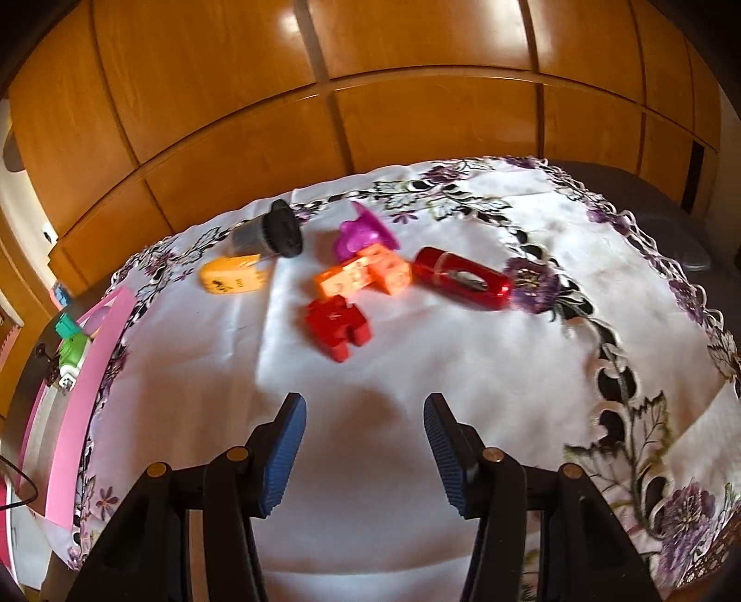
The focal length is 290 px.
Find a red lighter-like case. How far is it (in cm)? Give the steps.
Location: (443, 270)
Edge pixels: (456, 295), (470, 260)
Apparent size = √((470 - 456)² + (295 - 260)²) = 38 px
Actual size ≈ 2.5 cm
Distance from the camera = focal length · actual size / apparent size = 290 · 2.5 / 38 = 19.1 cm
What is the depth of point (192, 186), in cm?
41.8
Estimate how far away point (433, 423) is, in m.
0.10
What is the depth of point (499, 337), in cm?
15.9
